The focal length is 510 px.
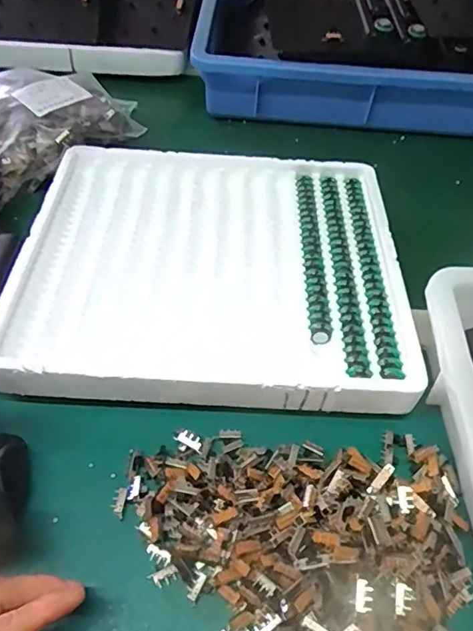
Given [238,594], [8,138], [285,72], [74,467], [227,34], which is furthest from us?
[227,34]

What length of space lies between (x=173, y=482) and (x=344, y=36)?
511mm

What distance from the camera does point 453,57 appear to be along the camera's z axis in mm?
582

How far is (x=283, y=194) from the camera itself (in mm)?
521

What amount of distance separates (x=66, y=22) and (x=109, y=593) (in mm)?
733

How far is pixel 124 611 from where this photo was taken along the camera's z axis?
0.974 ft

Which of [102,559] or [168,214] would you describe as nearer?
[102,559]

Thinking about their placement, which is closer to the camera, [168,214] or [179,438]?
[179,438]

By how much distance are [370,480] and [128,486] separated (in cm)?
16.2

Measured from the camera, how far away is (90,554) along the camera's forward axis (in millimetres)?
315

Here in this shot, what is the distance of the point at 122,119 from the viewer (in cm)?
57.0

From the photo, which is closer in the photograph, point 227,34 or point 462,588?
point 462,588

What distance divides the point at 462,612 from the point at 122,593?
0.206 metres

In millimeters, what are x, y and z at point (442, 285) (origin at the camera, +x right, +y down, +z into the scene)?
(150, -22, 370)

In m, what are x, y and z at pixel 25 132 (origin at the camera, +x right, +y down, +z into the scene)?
(-0.216, -0.186, 0.525)

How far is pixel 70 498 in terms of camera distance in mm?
336

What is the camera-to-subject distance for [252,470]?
33.8cm

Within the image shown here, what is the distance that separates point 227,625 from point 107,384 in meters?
0.169

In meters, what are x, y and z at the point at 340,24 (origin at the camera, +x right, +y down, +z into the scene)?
(0.118, -0.329, 0.583)

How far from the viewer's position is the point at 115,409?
1.235 feet

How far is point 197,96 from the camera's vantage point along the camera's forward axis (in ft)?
2.277

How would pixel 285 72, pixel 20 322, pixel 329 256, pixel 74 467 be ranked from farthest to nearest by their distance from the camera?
pixel 285 72 > pixel 329 256 > pixel 20 322 > pixel 74 467

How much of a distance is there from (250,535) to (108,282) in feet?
0.773
